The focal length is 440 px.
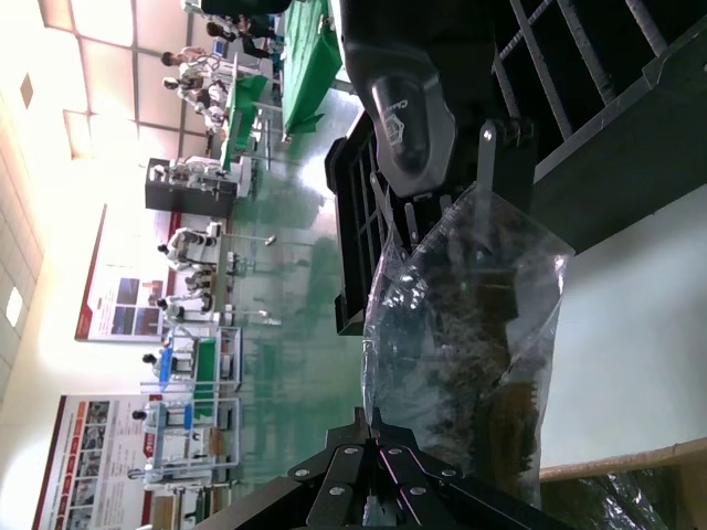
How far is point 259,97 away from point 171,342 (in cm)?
369.6

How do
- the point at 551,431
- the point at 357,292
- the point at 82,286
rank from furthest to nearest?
the point at 82,286, the point at 357,292, the point at 551,431

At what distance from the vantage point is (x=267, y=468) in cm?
456.2

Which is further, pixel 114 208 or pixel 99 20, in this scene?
pixel 114 208

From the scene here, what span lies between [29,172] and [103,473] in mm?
4434

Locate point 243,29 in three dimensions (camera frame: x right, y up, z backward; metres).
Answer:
(-1.353, 2.959, -5.445)

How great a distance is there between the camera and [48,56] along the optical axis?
6293 mm

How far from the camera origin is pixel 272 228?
5570mm

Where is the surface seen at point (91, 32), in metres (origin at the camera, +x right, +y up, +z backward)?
(-3.700, 3.288, -6.114)

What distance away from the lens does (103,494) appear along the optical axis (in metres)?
5.919

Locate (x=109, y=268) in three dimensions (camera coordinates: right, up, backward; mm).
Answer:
(-3803, -94, -6808)

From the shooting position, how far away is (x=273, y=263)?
5374 millimetres

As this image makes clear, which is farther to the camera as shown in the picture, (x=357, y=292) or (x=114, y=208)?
(x=114, y=208)

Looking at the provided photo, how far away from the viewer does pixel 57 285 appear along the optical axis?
21.694 feet

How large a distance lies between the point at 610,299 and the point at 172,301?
672.1cm

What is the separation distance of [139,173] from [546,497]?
26.403ft

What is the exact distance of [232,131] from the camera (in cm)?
532.2

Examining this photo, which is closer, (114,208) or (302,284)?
(302,284)

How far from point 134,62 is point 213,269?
392.4 cm

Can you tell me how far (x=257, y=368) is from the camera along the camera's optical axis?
5.532 meters

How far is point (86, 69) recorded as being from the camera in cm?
647.2

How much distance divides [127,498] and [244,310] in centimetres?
303.0

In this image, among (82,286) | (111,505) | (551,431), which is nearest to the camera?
(551,431)
